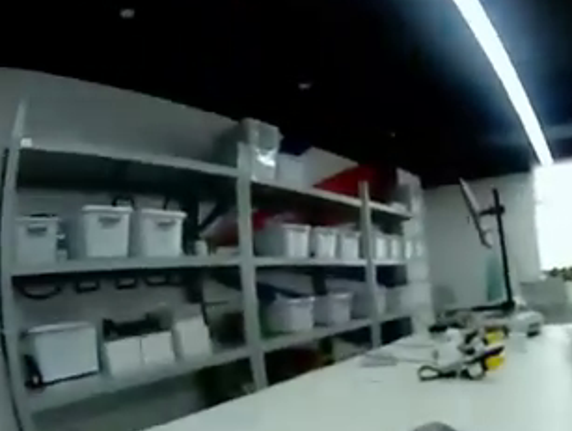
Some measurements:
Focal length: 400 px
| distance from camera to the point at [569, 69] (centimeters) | 296.0 |
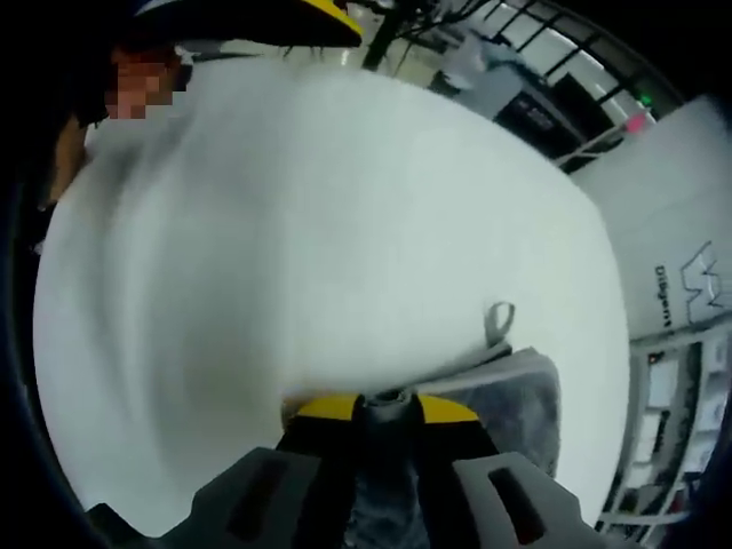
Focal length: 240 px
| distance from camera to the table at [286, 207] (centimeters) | 16.0 |
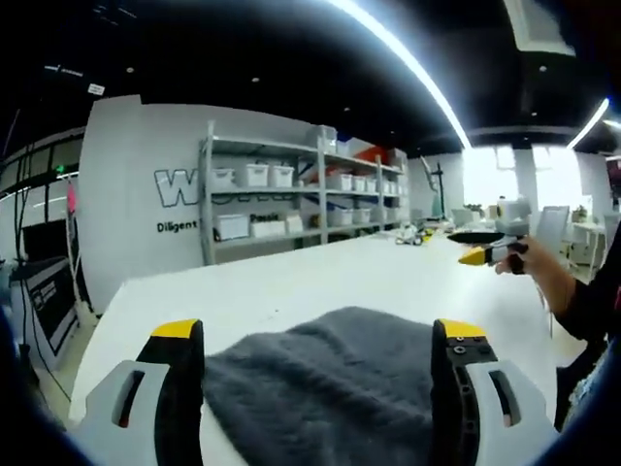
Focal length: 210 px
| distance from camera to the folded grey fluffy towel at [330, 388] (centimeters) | 19.0 |
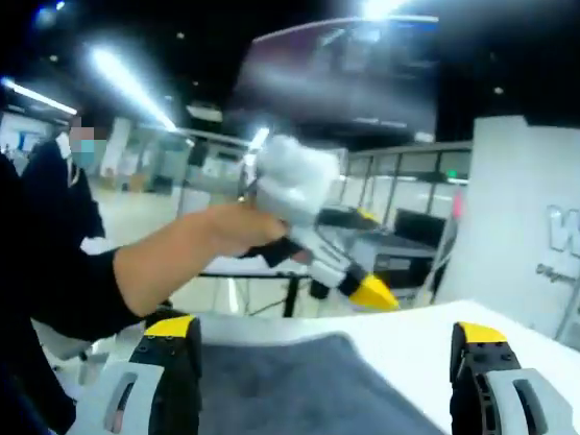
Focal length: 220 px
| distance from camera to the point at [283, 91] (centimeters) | 50.8 |
